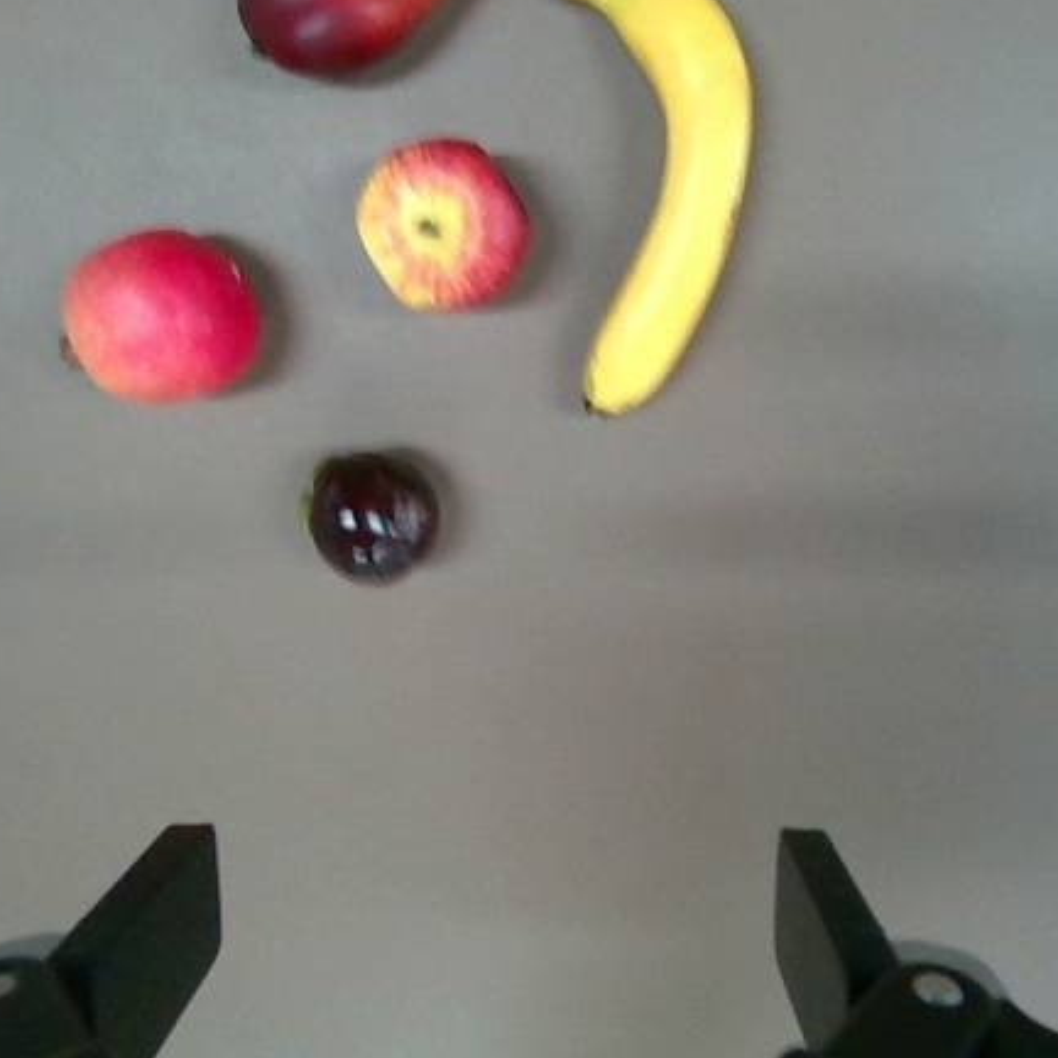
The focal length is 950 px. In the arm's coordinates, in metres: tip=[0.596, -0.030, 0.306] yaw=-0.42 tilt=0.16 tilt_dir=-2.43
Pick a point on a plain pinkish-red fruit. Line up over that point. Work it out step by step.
Plain pinkish-red fruit: at (160, 314)
Spot straight below the gripper: (577, 502)
Gap right in the image ≈ -0.165 m
Gap up in the image ≈ 0.095 m
Image right, in the arm's axes = (cos(yaw), sin(yaw)) = (cos(-0.42), sin(-0.42)) = (0.913, -0.408)
Image up, in the arm's axes = (-sin(yaw), cos(yaw)) = (0.408, 0.913)
Move = gap right · image right + gap up · image up = -0.165 · (0.913, -0.408) + 0.095 · (0.408, 0.913) = (-0.112, 0.154) m
Target = tip + move = (0.596, -0.030) + (-0.112, 0.154) = (0.484, 0.124) m
Length of the move = √((-0.112)² + 0.154²) = 0.190 m
Lined up before the move (within 0.02 m)? 0.190 ≥ 0.02, so no
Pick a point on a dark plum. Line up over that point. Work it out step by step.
Dark plum: at (371, 515)
Spot straight below the gripper: (577, 502)
Gap right in the image ≈ -0.089 m
Gap up in the image ≈ 0.005 m
Image right, in the arm's axes = (cos(yaw), sin(yaw)) = (cos(-0.42), sin(-0.42)) = (0.913, -0.408)
Image up, in the arm's axes = (-sin(yaw), cos(yaw)) = (0.408, 0.913)
Move = gap right · image right + gap up · image up = -0.089 · (0.913, -0.408) + 0.005 · (0.408, 0.913) = (-0.079, 0.041) m
Target = tip + move = (0.596, -0.030) + (-0.079, 0.041) = (0.517, 0.011) m
Length of the move = √((-0.079)² + 0.041²) = 0.089 m
Lined up before the move (within 0.02 m)? 0.089 ≥ 0.02, so no
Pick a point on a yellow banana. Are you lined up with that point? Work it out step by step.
Yellow banana: at (679, 165)
Spot straight below the gripper: (577, 502)
Gap right in the image ≈ 0.046 m
Gap up in the image ≈ 0.150 m
Image right, in the arm's axes = (cos(yaw), sin(yaw)) = (cos(-0.42), sin(-0.42)) = (0.913, -0.408)
Image up, in the arm's axes = (-sin(yaw), cos(yaw)) = (0.408, 0.913)
Move = gap right · image right + gap up · image up = 0.046 · (0.913, -0.408) + 0.150 · (0.408, 0.913) = (0.103, 0.118) m
Target = tip + move = (0.596, -0.030) + (0.103, 0.118) = (0.699, 0.088) m
Length of the move = √(0.103² + 0.118²) = 0.157 m
Lined up (within 0.02 m)? 0.157 ≥ 0.02, so no
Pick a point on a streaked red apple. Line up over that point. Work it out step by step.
Streaked red apple: at (439, 224)
Spot straight below the gripper: (577, 502)
Gap right in the image ≈ -0.049 m
Gap up in the image ≈ 0.127 m
Image right, in the arm's axes = (cos(yaw), sin(yaw)) = (cos(-0.42), sin(-0.42)) = (0.913, -0.408)
Image up, in the arm's axes = (-sin(yaw), cos(yaw)) = (0.408, 0.913)
Move = gap right · image right + gap up · image up = -0.049 · (0.913, -0.408) + 0.127 · (0.408, 0.913) = (0.007, 0.136) m
Target = tip + move = (0.596, -0.030) + (0.007, 0.136) = (0.603, 0.106) m
Length of the move = √(0.007² + 0.136²) = 0.136 m
Lined up before the move (within 0.02 m)? 0.136 ≥ 0.02, so no
